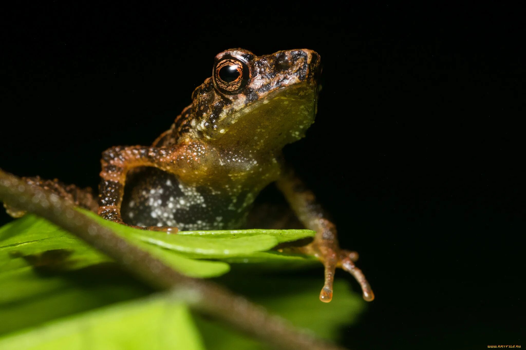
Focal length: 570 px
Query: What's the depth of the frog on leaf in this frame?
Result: 1.7 inches
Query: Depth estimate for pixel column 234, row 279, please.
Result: 1.2 inches
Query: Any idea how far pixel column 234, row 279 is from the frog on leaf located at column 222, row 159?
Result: 0.5 inches
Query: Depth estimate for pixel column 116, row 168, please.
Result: 1.7 inches
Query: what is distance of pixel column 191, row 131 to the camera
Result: 1.7 inches
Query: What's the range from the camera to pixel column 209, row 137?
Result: 1.7 inches
